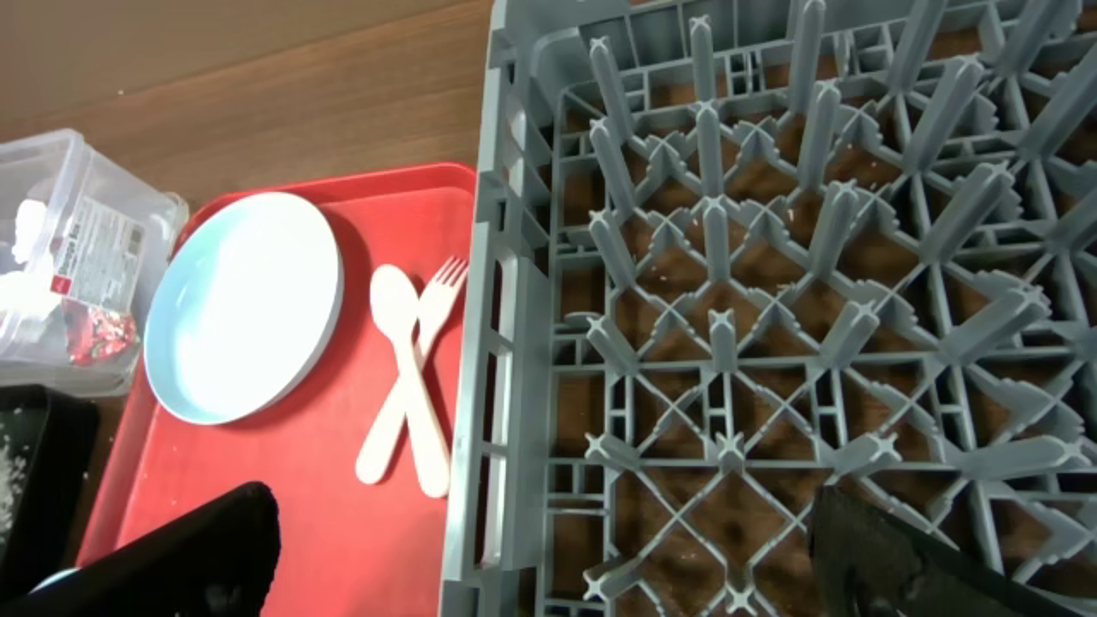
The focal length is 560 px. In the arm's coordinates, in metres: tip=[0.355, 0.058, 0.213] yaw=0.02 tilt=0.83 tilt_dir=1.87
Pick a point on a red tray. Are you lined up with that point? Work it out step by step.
Red tray: pixel (364, 532)
Spot straight below the gripper: (665, 516)
Error right in the image ≈ -0.184 m
Error up in the image ≈ -0.010 m
Image right, in the arm's axes = (cos(yaw), sin(yaw)) = (cos(0.02), sin(0.02)) = (1.000, 0.020)
Image up, in the arm's axes = (-sin(yaw), cos(yaw)) = (-0.020, 1.000)
Move = error right × image right + error up × image up = -0.184 × (1.000, 0.020) + (-0.010) × (-0.020, 1.000) = (-0.184, -0.014) m
Goal = tip + move = (0.355, 0.058) + (-0.184, -0.014) = (0.171, 0.044) m
Distance to move = √((-0.184)² + (-0.014)²) = 0.185 m
Lined up (within 0.02 m)? 0.185 ≥ 0.02, so no
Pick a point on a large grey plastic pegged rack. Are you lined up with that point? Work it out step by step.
Large grey plastic pegged rack: pixel (825, 251)
Spot straight below the gripper: (665, 516)
Error right in the image ≈ 0.088 m
Error up in the image ≈ 0.123 m
Image right, in the arm's axes = (cos(yaw), sin(yaw)) = (cos(0.02), sin(0.02)) = (1.000, 0.020)
Image up, in the arm's axes = (-sin(yaw), cos(yaw)) = (-0.020, 1.000)
Move = error right × image right + error up × image up = 0.088 × (1.000, 0.020) + 0.123 × (-0.020, 1.000) = (0.086, 0.125) m
Goal = tip + move = (0.355, 0.058) + (0.086, 0.125) = (0.441, 0.183) m
Distance to move = √(0.086² + 0.125²) = 0.152 m
Lined up (within 0.02 m)? 0.152 ≥ 0.02, so no
